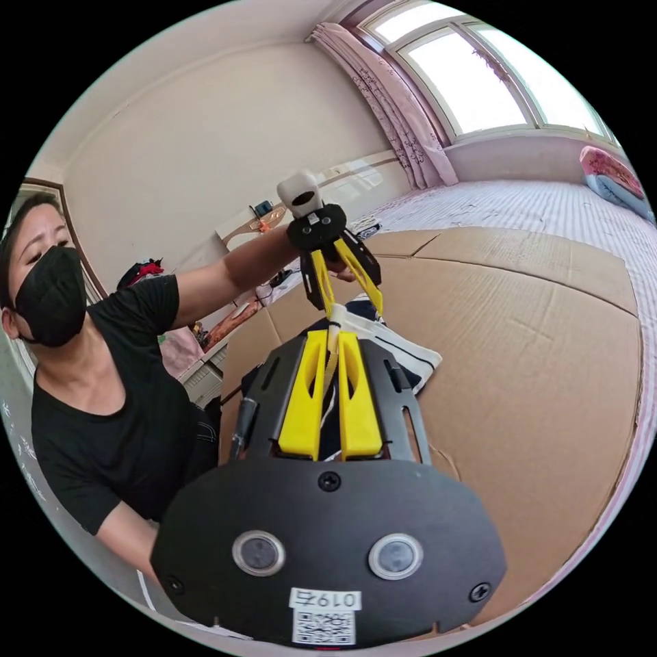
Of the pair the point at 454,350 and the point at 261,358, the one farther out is the point at 261,358.
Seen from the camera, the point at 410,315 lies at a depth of 47 cm.
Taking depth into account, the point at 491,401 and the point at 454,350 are 13 cm apart.
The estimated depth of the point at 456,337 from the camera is 35 cm.
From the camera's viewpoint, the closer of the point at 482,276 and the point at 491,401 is the point at 491,401.
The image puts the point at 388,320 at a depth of 50 cm.
